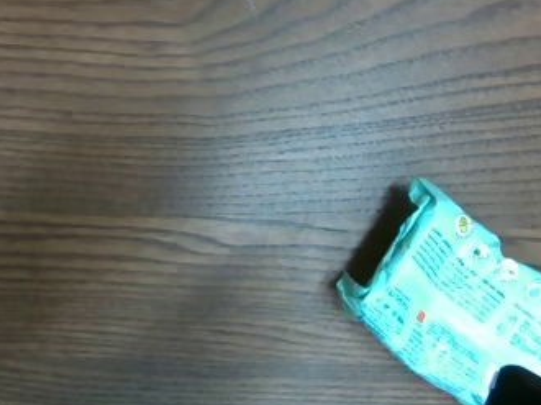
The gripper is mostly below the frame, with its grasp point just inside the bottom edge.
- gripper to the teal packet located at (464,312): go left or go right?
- right
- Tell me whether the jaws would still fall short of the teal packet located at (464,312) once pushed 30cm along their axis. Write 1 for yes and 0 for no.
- 0
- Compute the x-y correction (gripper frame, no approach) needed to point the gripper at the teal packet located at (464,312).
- right: 11.1cm, down: 8.5cm
